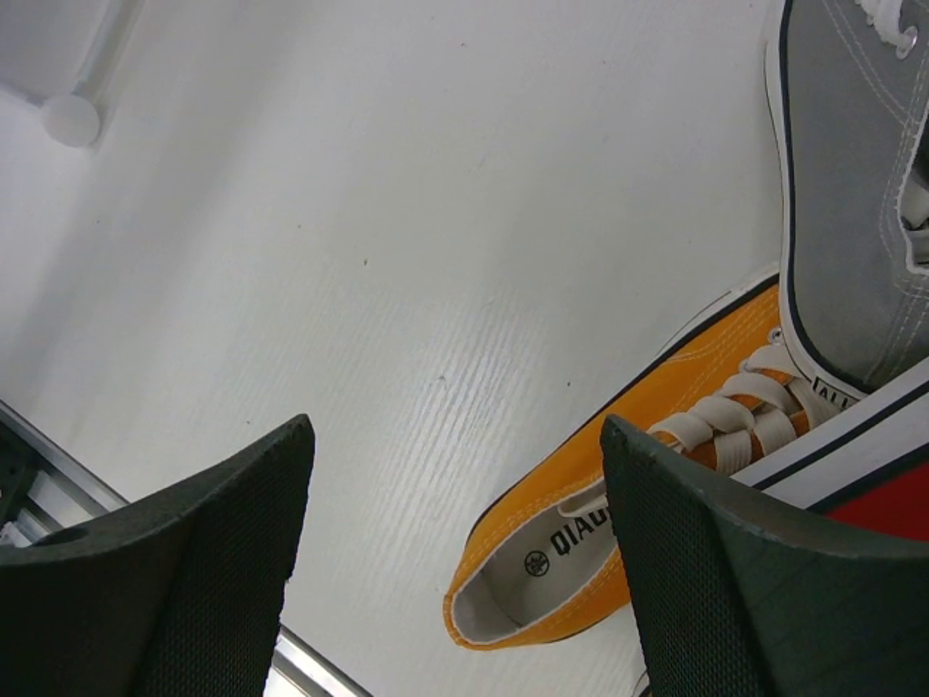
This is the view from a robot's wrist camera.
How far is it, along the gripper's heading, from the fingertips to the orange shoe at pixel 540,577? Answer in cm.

0.6 cm

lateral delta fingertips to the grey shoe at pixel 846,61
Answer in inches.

right by 5.5 in

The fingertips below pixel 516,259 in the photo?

yes

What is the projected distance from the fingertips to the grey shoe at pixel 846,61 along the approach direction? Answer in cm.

12.8 cm

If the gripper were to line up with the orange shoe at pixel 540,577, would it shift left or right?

right

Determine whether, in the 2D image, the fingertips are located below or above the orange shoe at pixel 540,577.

above

